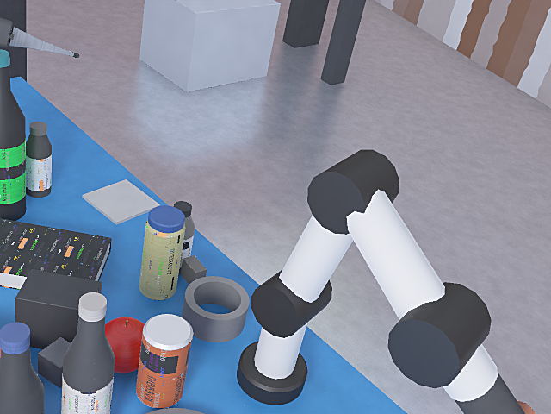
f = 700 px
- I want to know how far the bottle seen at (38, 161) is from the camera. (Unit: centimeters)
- About 126.9 cm.
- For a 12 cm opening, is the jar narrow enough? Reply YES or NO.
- YES
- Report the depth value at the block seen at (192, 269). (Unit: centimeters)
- 117.0 cm or so.
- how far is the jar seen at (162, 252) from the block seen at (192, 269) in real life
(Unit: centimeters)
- It comes to 10.0 cm.
